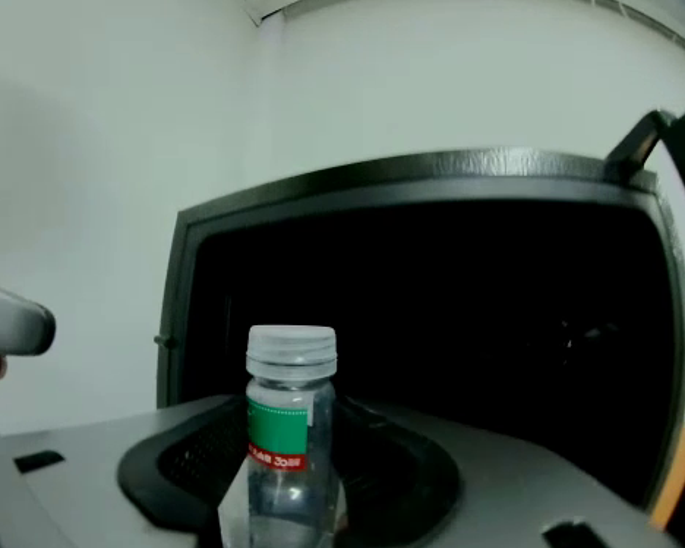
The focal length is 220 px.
the surface at column 454, row 183 range from camera: 10.9 cm
depth at the surface at column 154, row 103: 37.8 cm
how much farther the surface at column 100, row 413 is than the surface at column 258, row 347: 13.6 cm
Euclidean the surface at column 196, row 195–the surface at column 258, row 347: 65.1 cm
3D distance between the surface at column 166, row 238 and the surface at column 454, row 183: 59.0 cm
camera range to the surface at column 299, row 150: 58.6 cm
camera range gap the surface at column 196, row 195 over the surface at column 166, row 238: 10.3 cm
3D distance between the surface at column 299, row 150 and the surface at column 100, row 413: 81.3 cm
